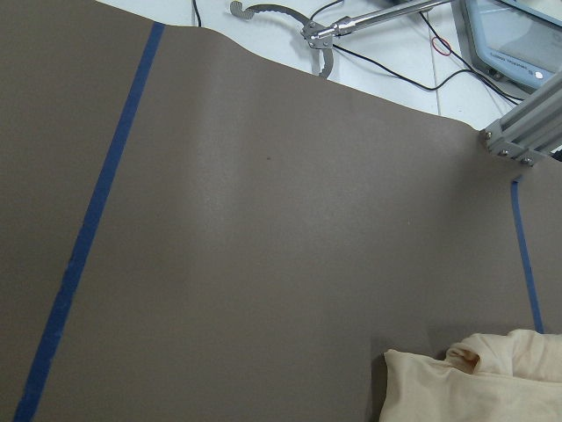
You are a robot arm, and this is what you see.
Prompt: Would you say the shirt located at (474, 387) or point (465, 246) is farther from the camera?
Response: Point (465, 246)

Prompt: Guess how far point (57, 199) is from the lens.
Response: About 28.4 centimetres

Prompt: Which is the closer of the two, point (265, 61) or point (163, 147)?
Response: Point (163, 147)

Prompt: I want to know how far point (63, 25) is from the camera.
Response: About 34.5 centimetres

